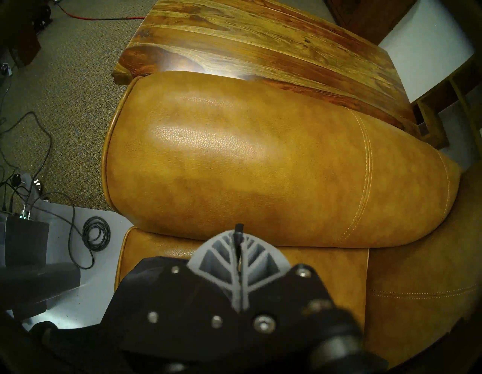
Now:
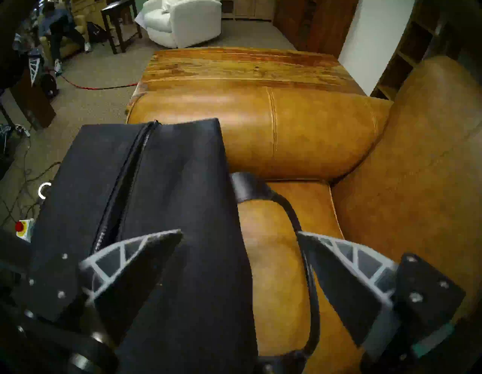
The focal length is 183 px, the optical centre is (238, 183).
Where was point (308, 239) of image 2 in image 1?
on the gripper
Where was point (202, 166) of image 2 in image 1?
out of view
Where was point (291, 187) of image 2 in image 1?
[336, 256]
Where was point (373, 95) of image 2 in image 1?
[409, 108]
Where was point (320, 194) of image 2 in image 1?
[360, 265]
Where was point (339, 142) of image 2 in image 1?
[414, 227]
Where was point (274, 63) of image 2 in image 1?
[327, 41]
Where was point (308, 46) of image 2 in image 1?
[349, 23]
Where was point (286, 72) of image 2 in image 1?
[341, 60]
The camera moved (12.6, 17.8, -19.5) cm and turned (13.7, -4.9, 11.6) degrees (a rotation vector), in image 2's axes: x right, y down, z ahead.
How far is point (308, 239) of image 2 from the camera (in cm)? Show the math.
Match in image 1: it moves with the camera, so can't triangulate
Estimated depth ≈ 9.8 cm
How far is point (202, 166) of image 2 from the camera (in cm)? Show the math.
Match in image 1: out of view, so can't triangulate
Estimated depth ≈ 17.7 cm
